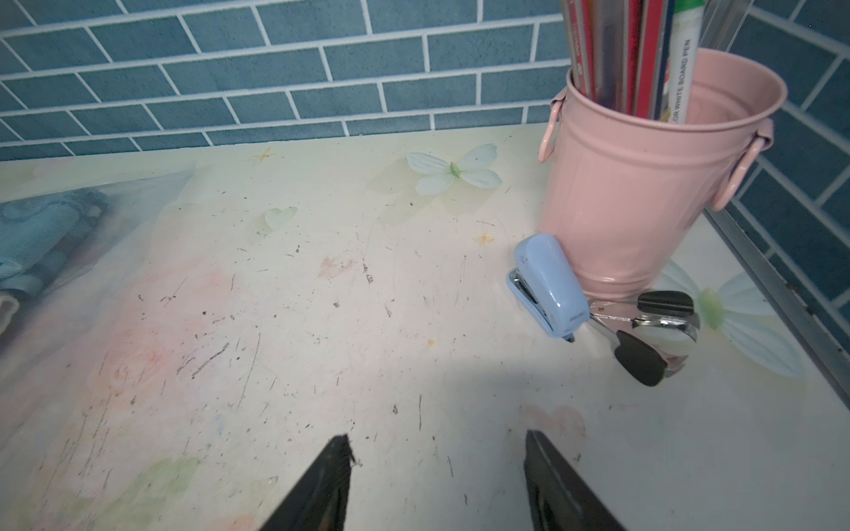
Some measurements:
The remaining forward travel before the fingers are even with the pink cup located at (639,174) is 9 cm.
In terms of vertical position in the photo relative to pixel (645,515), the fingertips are further up.
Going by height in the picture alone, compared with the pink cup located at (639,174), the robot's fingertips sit lower.
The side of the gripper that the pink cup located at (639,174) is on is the right.
